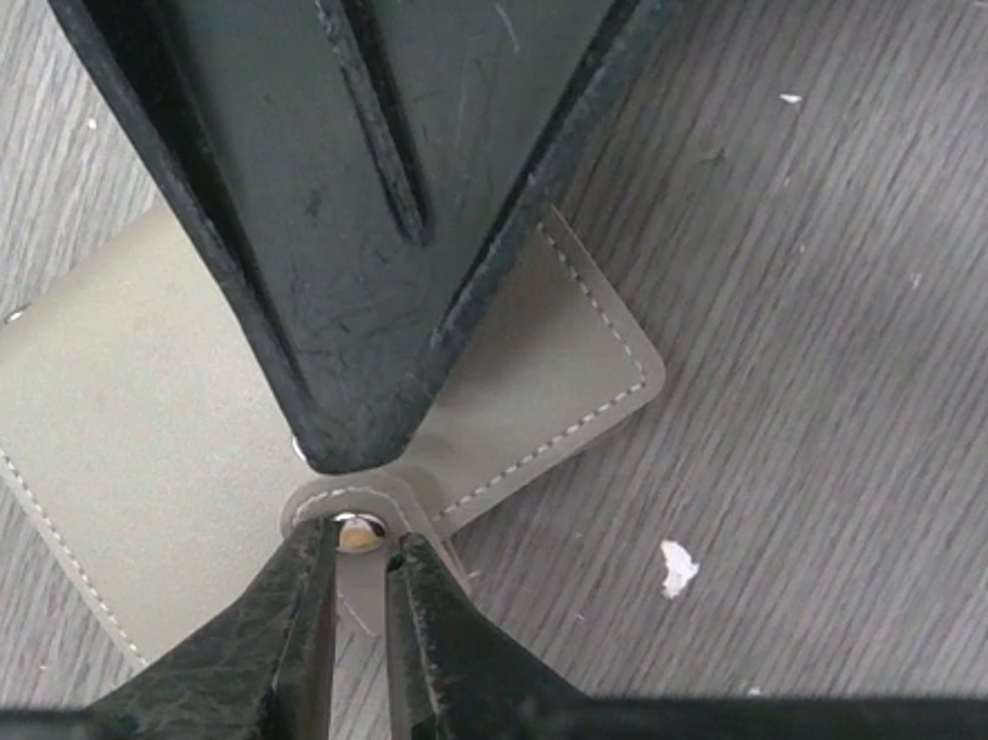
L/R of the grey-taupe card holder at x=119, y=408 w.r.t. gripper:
Left
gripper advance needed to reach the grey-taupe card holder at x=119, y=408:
2.9 centimetres
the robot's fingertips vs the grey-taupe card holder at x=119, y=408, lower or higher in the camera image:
Lower
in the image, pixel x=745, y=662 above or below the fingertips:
Below
